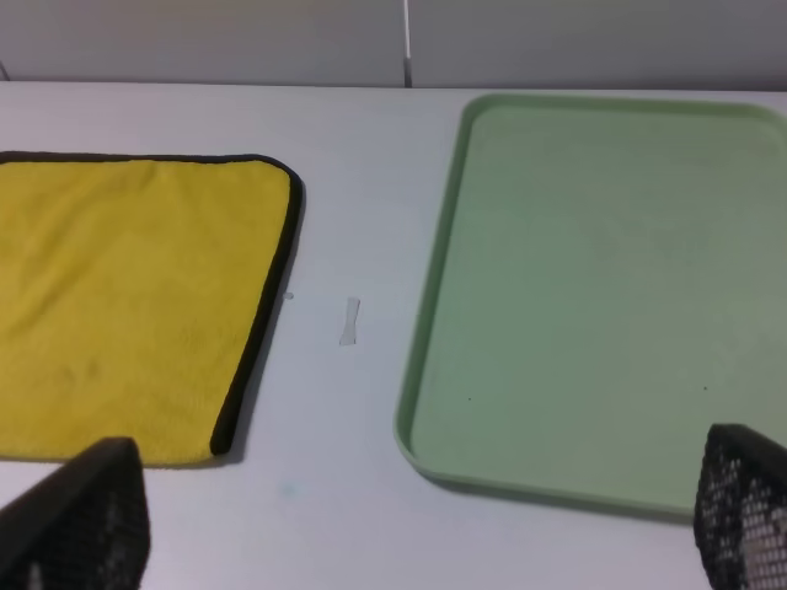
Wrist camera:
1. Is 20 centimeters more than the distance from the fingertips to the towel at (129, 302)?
No.
